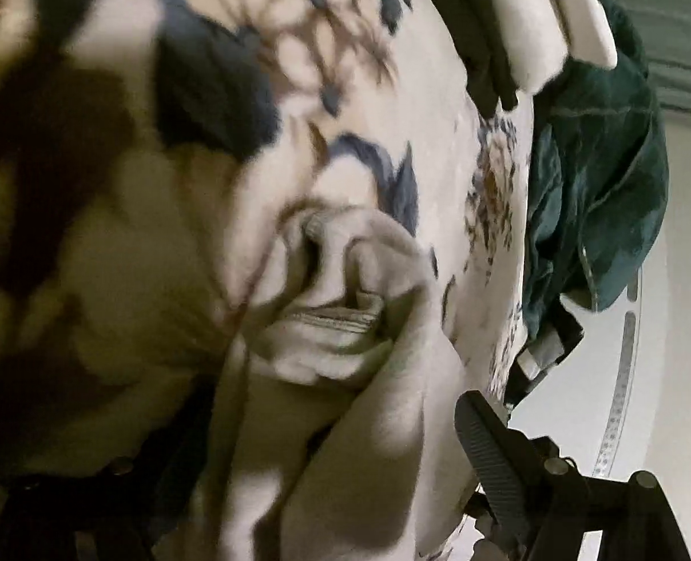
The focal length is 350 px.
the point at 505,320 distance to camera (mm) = 481
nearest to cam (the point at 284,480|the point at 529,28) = point at 284,480
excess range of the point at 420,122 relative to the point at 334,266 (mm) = 70
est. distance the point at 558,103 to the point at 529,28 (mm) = 371
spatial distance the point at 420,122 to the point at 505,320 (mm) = 390
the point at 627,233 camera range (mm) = 607
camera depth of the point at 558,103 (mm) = 463
